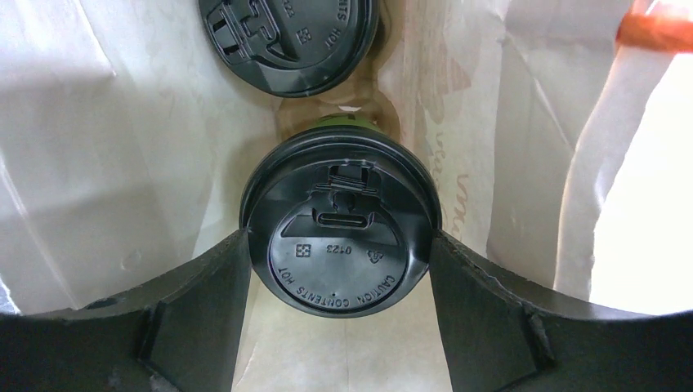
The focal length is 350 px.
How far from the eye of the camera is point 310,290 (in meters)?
0.15

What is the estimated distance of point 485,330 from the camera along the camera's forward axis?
0.09 meters

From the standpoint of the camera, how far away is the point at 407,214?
136 millimetres

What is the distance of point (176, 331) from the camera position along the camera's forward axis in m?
0.08

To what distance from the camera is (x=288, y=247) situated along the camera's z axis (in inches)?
5.66

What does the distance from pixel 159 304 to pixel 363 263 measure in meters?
0.09

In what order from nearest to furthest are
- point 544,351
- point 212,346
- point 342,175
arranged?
point 544,351
point 212,346
point 342,175

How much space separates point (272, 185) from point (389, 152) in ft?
0.15

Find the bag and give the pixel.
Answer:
[98,163]

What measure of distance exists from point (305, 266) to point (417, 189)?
5.6 cm

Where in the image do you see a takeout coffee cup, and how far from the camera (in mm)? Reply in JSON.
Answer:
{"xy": [339, 240], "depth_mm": 142}

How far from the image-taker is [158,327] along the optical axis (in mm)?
71

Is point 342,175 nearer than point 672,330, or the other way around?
point 672,330

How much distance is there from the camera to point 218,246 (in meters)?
0.12

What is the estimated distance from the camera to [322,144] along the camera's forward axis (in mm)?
135

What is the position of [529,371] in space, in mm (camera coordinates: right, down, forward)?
(36, 34, 68)

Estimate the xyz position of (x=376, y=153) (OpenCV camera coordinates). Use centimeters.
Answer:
(1.2, -1.6, 13.4)

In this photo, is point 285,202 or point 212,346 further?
point 285,202
